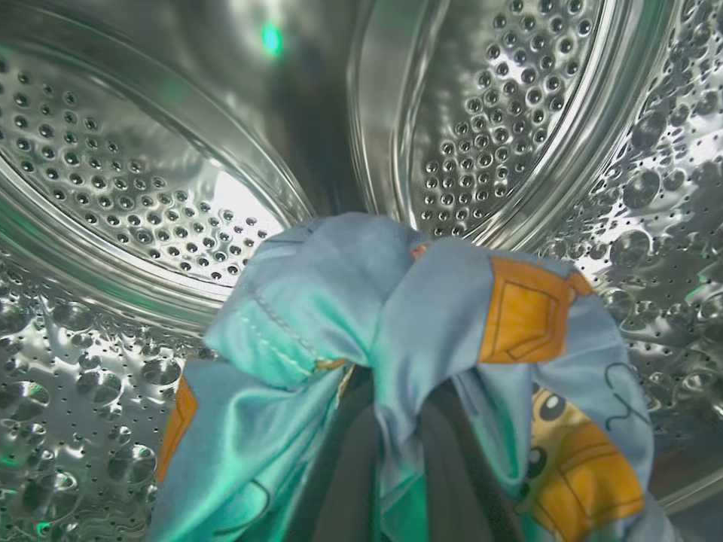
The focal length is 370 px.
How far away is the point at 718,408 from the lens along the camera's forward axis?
0.495ft

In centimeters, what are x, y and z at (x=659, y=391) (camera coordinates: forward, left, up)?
(17.3, -15.3, -6.2)

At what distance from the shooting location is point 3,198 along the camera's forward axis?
10.52 inches

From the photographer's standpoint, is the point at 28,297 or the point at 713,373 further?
the point at 28,297

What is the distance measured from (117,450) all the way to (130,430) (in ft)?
0.047

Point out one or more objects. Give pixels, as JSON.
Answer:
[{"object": "light blue garment", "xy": [376, 300]}]

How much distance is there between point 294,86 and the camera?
240mm

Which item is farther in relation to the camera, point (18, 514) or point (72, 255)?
point (72, 255)

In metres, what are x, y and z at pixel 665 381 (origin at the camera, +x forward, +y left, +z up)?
(0.173, -0.157, -0.057)

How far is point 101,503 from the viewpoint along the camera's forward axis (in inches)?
7.90

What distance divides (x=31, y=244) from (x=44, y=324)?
6.3 cm

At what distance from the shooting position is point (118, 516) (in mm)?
199

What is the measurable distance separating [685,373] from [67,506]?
12.89 inches

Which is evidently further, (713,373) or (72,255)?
(72,255)

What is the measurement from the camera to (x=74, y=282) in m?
0.289

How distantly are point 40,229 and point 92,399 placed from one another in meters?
0.132

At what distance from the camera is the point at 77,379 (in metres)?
0.246

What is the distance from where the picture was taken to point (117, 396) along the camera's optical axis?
0.820 ft
